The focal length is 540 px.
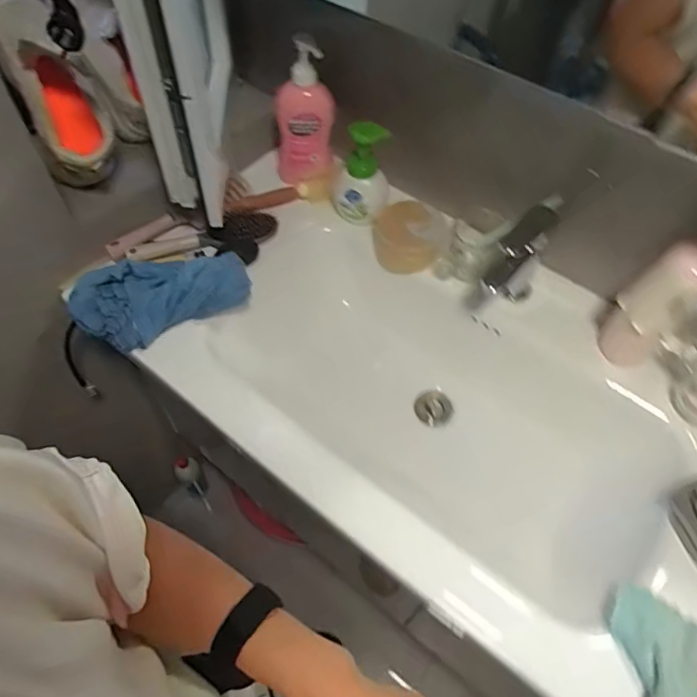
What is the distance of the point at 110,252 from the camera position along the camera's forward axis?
78.5 cm

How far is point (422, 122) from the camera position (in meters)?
0.848

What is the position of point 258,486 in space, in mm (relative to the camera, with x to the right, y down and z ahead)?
(-198, 305, 1197)

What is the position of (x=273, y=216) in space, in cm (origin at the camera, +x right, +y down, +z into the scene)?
(-11.9, -20.8, 85.5)

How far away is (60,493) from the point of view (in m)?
0.250

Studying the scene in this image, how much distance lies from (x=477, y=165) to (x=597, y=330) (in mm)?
377

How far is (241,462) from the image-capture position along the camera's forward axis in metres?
1.189

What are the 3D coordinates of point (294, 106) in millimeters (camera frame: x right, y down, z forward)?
(-81, -364, 812)

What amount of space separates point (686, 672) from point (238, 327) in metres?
0.686

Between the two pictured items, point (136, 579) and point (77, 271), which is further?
point (77, 271)

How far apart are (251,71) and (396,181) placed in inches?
11.81

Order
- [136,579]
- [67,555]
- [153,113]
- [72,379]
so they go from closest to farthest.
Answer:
1. [67,555]
2. [136,579]
3. [153,113]
4. [72,379]

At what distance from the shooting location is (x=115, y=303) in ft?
2.354

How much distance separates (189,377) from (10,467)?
0.823 metres

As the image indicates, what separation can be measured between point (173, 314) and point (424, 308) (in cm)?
37.9

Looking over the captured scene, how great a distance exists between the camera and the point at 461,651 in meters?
1.156

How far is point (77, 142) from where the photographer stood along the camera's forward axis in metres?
0.750

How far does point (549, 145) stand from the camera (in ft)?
3.105

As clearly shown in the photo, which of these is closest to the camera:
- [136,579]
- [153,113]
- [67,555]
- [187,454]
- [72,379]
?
[67,555]

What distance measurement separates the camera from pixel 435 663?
3.810ft

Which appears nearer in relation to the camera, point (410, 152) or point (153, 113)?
point (153, 113)

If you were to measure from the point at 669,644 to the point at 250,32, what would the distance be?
925 millimetres
